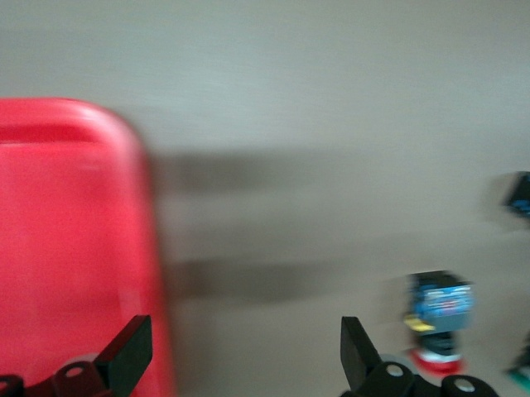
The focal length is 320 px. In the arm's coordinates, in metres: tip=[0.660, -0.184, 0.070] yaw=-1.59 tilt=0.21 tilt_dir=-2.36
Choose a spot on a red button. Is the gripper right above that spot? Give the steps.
Red button: pixel (439, 365)
Spot straight below the gripper: (237, 261)
Offset right in the picture ≈ 0.156 m
Offset up in the picture ≈ -0.090 m
Picture right, in the arm's axes = (cos(yaw), sin(yaw)) = (cos(-1.59), sin(-1.59)) = (-0.019, -1.000)
Picture up, in the arm's axes = (-sin(yaw), cos(yaw)) = (1.000, -0.019)
Move = offset right * picture right + offset up * picture up = 0.156 * (-0.019, -1.000) + (-0.090) * (1.000, -0.019) = (-0.093, -0.154) m
New position = tip + move = (0.660, -0.184) + (-0.093, -0.154) = (0.567, -0.338) m
Distance to move = sqrt((-0.093)^2 + (-0.154)^2) = 0.180 m
Lined up (within 0.02 m)? 0.180 >= 0.02, so no
